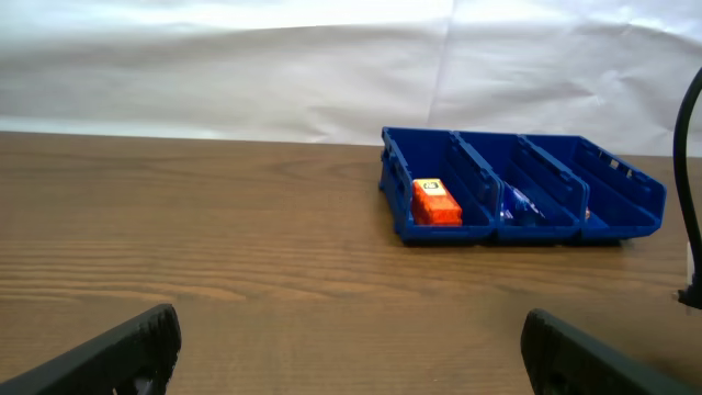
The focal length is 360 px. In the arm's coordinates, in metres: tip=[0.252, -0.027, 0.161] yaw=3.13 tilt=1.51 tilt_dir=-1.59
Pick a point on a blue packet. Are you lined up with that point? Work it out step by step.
Blue packet: at (520, 214)
Spot straight below the gripper: below the picture
Offset right in the picture ≈ 0.206 m
Offset up in the picture ≈ 0.301 m
Picture right, in the arm's axes = (cos(yaw), sin(yaw)) = (cos(3.13), sin(3.13)) = (-1.000, 0.012)
Picture up, in the arm's axes = (-sin(yaw), cos(yaw)) = (-0.012, -1.000)
Move = offset right · picture right + offset up · picture up = 0.206 · (-1.000, 0.012) + 0.301 · (-0.012, -1.000) = (-0.210, -0.299) m
Goal = tip + move = (0.252, -0.027) + (-0.210, -0.299) = (0.042, -0.326) m
Length of the move = √((-0.210)² + (-0.299)²) = 0.365 m
Lined up (within 0.02 m)? 0.365 ≥ 0.02, so no
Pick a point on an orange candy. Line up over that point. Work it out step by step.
Orange candy: at (437, 210)
Spot straight below the gripper: below the picture
Offset right in the picture ≈ 0.097 m
Offset up in the picture ≈ 0.268 m
Picture right, in the arm's axes = (cos(yaw), sin(yaw)) = (cos(3.13), sin(3.13)) = (-1.000, 0.012)
Picture up, in the arm's axes = (-sin(yaw), cos(yaw)) = (-0.012, -1.000)
Move = offset right · picture right + offset up · picture up = 0.097 · (-1.000, 0.012) + 0.268 · (-0.012, -1.000) = (-0.100, -0.267) m
Goal = tip + move = (0.252, -0.027) + (-0.100, -0.267) = (0.152, -0.294) m
Length of the move = √((-0.100)² + (-0.267)²) = 0.285 m
Lined up to begin with (within 0.02 m)? 0.285 ≥ 0.02, so no
